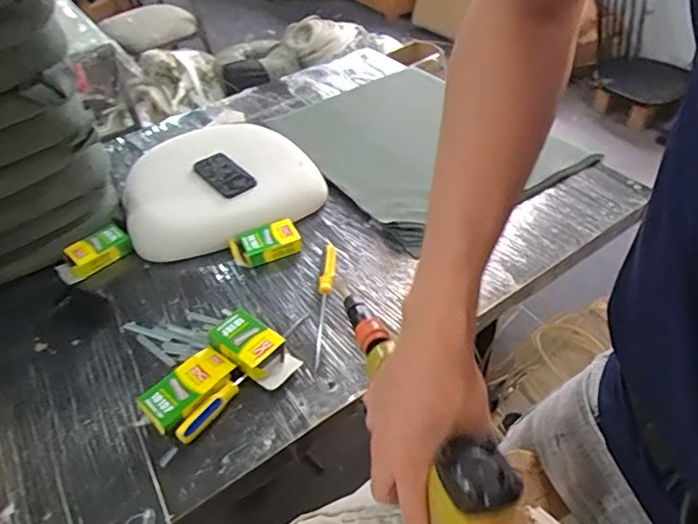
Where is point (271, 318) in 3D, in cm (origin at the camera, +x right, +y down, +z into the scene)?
(-14.1, 10.4, 97.8)

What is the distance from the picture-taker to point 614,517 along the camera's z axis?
426mm

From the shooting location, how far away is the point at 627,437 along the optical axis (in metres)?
0.390

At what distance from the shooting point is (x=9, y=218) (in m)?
1.042

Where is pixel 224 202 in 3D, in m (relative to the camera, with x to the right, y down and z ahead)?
(-0.265, -0.127, 1.142)

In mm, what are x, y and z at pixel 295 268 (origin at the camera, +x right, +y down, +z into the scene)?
(-107, 14, 1075)

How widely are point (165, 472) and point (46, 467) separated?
0.634 feet

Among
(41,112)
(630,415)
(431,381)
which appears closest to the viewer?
(431,381)

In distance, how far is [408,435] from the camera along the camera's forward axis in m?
0.350

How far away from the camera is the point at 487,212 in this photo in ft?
1.132

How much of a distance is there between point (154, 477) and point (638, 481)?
0.663 metres

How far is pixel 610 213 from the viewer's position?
45.04 inches

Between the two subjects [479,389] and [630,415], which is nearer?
[479,389]

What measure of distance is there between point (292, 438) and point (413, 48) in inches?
90.16

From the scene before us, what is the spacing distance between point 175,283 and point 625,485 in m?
0.881

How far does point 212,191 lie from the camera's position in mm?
1176

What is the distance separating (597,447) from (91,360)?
2.728 ft

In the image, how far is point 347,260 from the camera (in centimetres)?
108.7

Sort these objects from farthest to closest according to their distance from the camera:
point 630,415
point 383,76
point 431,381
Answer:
point 383,76
point 630,415
point 431,381

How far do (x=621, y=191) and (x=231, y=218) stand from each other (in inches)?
33.82

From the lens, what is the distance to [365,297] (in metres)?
1.021

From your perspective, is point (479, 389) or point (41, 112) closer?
point (479, 389)
